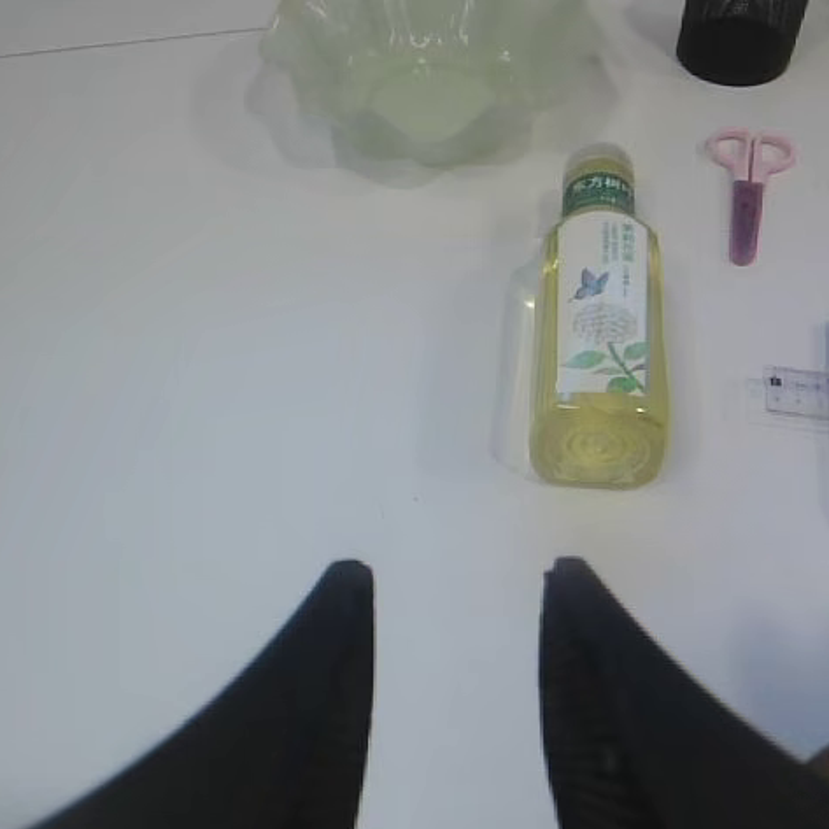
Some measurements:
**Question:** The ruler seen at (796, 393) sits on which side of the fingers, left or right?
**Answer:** right

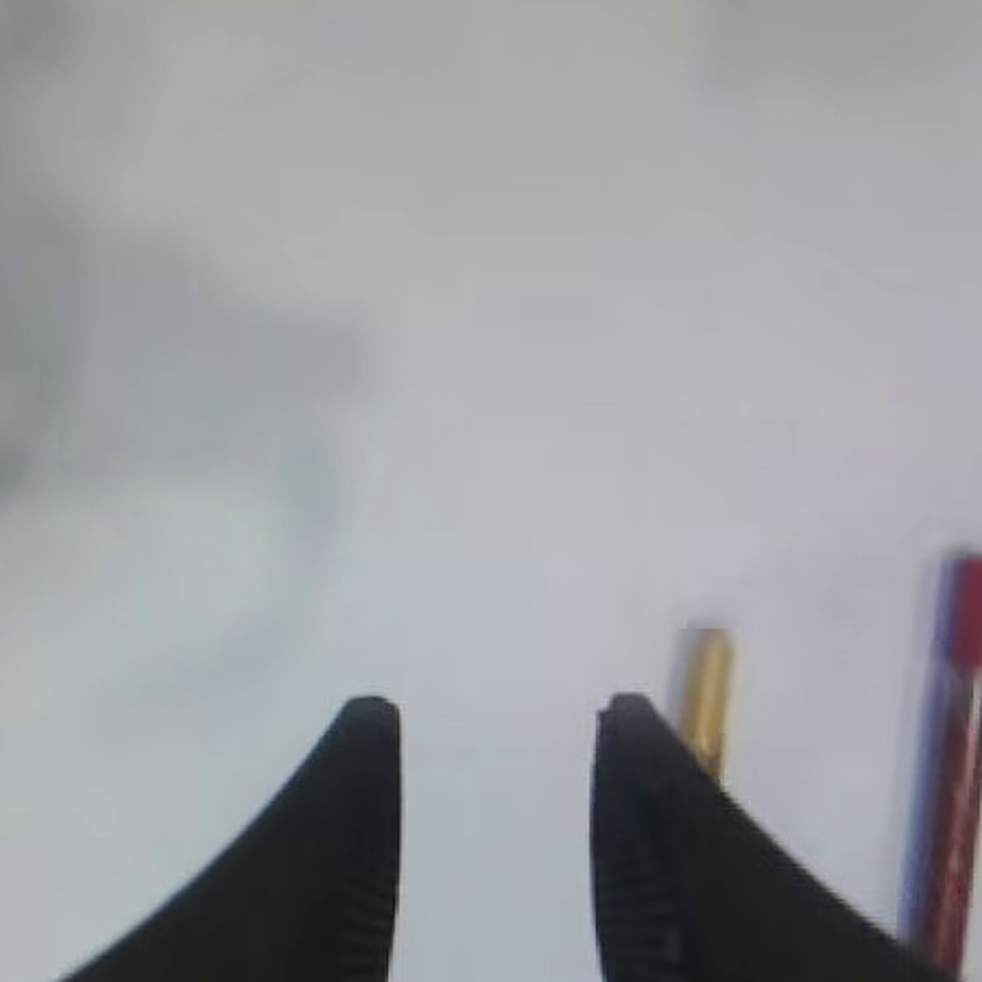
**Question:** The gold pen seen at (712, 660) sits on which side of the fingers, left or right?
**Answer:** right

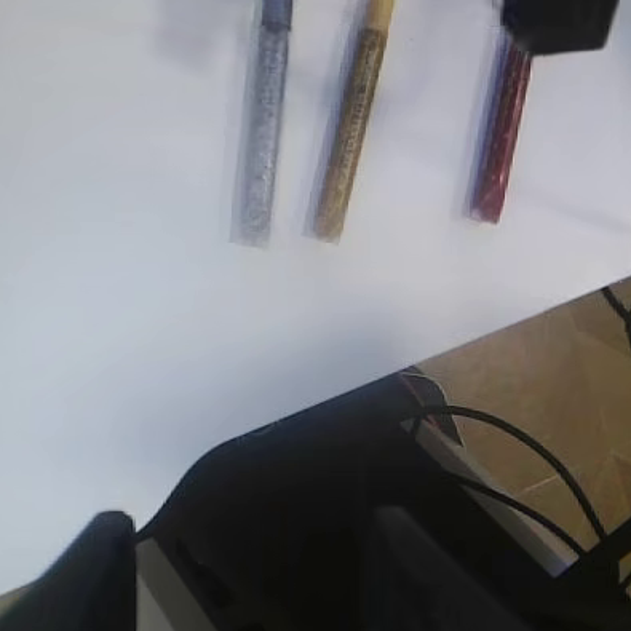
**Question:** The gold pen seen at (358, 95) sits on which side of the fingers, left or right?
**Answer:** right

